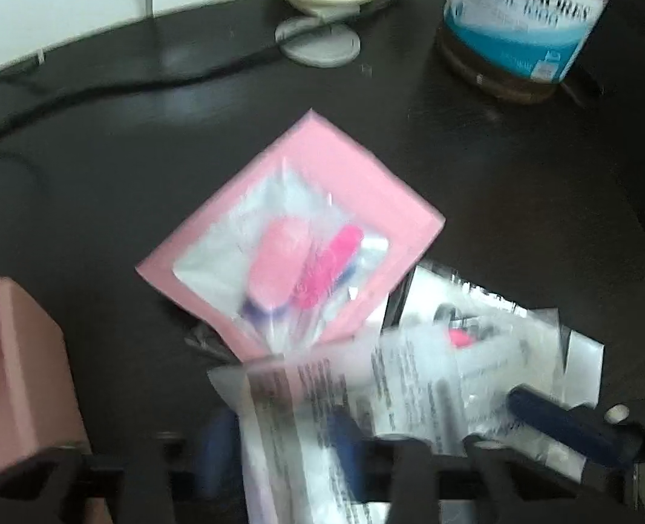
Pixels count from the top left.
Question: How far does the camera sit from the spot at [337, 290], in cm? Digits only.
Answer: 18.3

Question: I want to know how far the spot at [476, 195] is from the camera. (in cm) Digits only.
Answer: 23.9

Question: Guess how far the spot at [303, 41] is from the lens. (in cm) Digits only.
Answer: 28.9

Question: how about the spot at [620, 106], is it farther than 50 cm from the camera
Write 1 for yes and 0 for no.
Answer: 0

